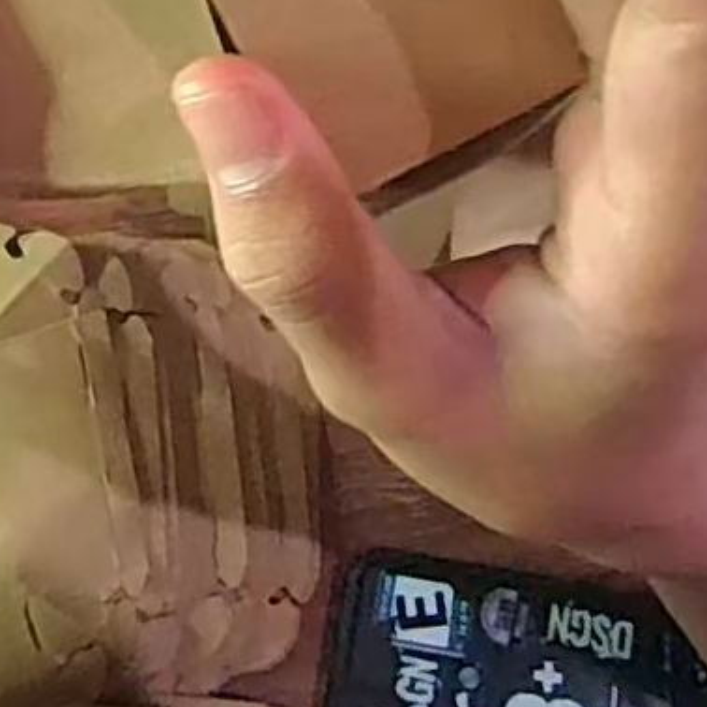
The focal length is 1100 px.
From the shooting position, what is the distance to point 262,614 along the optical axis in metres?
0.395

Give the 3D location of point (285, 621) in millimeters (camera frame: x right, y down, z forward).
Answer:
(-25, 97, 401)

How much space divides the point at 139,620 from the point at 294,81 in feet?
0.883

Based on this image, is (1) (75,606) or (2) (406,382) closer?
(2) (406,382)

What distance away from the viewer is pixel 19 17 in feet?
0.461

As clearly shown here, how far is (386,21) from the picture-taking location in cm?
13.2

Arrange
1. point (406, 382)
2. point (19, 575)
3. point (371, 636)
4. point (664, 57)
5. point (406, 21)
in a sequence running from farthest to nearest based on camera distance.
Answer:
point (371, 636) > point (19, 575) > point (406, 382) > point (406, 21) > point (664, 57)

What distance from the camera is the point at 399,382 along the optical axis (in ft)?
0.505

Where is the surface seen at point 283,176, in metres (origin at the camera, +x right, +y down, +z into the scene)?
(-0.009, -0.021, 0.133)

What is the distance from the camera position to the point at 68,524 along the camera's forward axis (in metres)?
0.362

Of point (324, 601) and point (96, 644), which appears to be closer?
point (96, 644)

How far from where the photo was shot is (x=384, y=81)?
138 millimetres

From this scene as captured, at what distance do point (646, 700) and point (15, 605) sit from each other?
8.54 inches

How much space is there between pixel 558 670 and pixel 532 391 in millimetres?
263

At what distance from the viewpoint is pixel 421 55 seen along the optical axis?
0.136m

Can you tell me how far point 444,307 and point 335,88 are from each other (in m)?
0.037

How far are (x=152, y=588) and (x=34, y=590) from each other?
0.039 meters

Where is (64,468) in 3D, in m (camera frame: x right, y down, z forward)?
(-0.096, 0.038, 0.363)

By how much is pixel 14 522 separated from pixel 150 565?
0.048 metres

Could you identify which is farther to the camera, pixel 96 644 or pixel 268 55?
pixel 96 644

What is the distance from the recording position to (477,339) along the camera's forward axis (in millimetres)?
158

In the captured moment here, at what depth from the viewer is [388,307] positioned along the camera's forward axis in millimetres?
148

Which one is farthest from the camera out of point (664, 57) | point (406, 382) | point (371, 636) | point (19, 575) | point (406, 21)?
point (371, 636)
